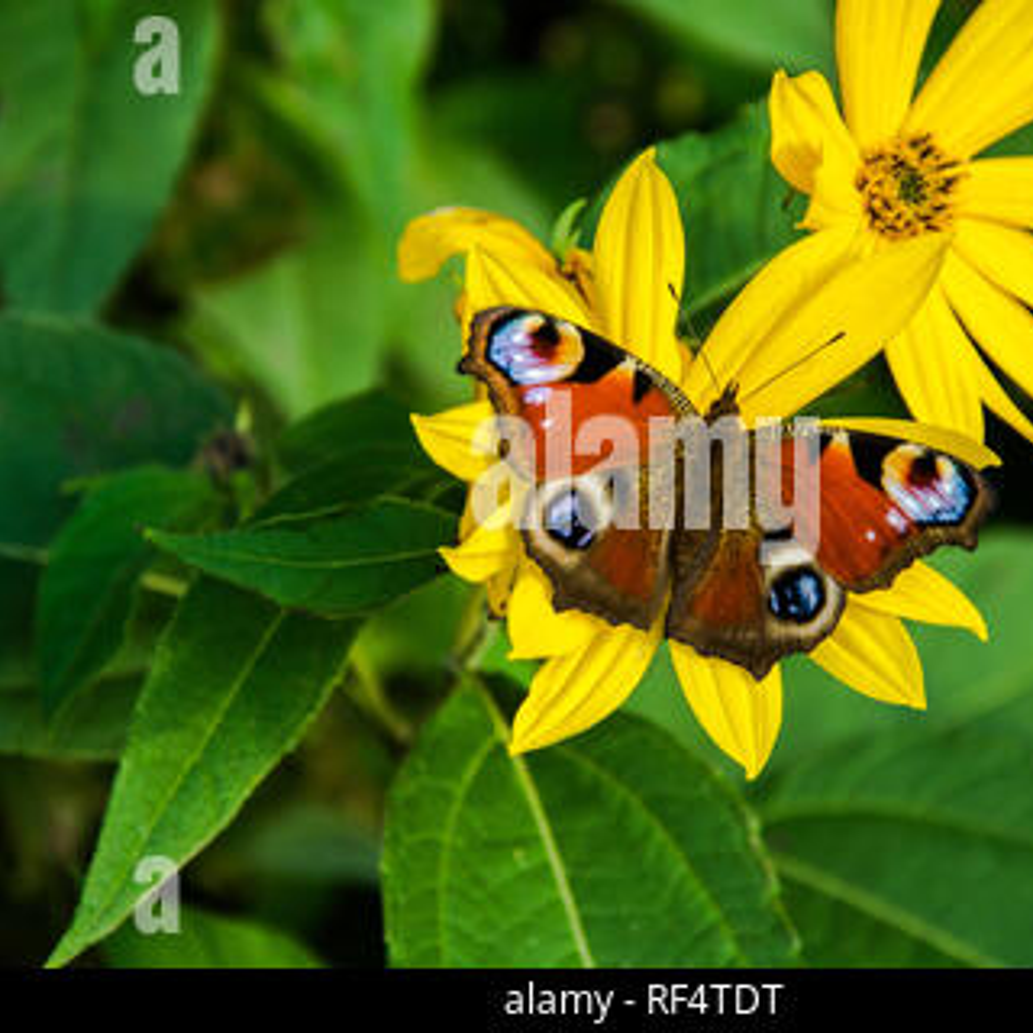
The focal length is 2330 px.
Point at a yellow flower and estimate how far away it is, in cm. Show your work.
Position in the image: (731, 353)
Opposite edges: (602, 217), (769, 753)
Span in pixels = √((769 - 602)² + (753 - 217)²) = 561 px
Physical span ≈ 5.8 cm
Distance = focal length × physical span / span in pixels = 2330 × 5.8 / 561 = 24.1 cm
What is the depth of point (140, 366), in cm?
29.9
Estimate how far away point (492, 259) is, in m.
0.24
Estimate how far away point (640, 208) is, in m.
0.24
